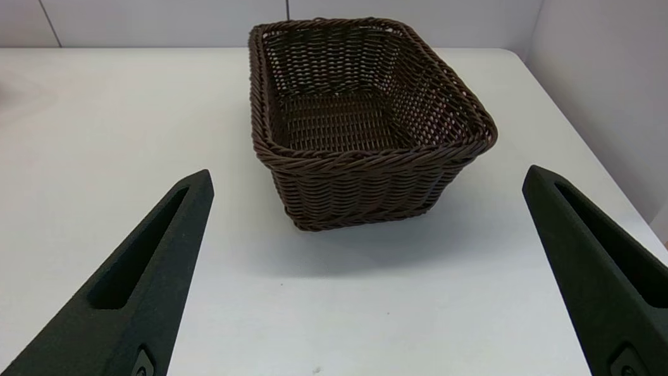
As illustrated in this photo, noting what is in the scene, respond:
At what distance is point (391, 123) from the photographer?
48.5 cm

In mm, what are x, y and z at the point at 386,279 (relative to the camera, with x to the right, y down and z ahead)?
(41, 72, 321)

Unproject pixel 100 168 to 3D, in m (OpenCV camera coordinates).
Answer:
(-0.255, -0.021, 0.440)

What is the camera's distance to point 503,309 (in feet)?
0.979

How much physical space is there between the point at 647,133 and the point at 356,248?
1.072 feet

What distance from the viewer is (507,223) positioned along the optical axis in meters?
0.368

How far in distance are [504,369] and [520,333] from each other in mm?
32

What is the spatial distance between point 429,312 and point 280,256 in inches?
5.02

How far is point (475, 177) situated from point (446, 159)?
14.3 cm

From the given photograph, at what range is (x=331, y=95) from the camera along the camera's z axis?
1.765ft

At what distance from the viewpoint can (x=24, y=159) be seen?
18.00 inches

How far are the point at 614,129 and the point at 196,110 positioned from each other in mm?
507

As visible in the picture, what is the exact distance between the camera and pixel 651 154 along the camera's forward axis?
412mm

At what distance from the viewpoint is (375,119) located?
495 mm

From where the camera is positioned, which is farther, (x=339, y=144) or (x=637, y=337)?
(x=339, y=144)

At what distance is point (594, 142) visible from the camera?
1.638ft

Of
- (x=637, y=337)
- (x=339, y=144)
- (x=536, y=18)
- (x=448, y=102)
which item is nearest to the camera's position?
(x=637, y=337)

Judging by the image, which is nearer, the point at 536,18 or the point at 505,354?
the point at 505,354

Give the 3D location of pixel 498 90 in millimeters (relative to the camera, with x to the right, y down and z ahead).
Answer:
(229, -135, 573)

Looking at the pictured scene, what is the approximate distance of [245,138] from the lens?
1.590 feet

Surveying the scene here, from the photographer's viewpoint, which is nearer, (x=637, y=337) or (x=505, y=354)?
(x=637, y=337)

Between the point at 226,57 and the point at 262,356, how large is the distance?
0.531 m

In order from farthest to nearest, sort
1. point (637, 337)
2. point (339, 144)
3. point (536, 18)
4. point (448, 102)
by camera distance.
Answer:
point (536, 18) > point (339, 144) > point (448, 102) > point (637, 337)
